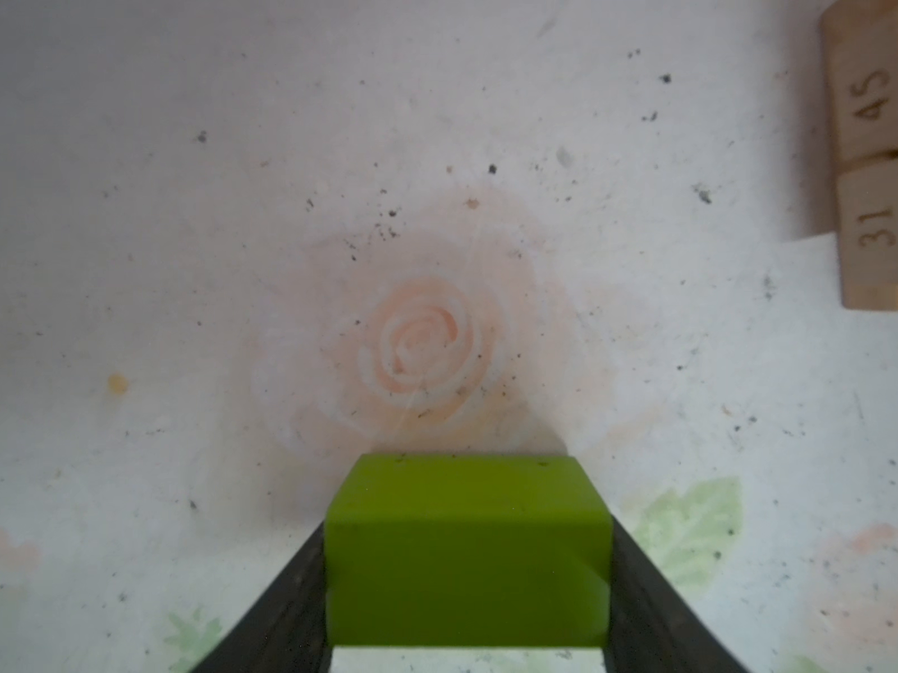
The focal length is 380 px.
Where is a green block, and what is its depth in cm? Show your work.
Location: (470, 543)
Edge pixels: (324, 549), (610, 552)
Size in the image = sqrt((610 - 324)**2 + (552 - 549)**2) = 286 px
Actual size ~ 6.0 cm
Depth = focal length * actual size / size in the image = 380 * 6.0 / 286 = 8.0 cm
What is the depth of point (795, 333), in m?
0.107
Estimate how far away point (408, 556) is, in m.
0.079
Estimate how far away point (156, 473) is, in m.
0.110
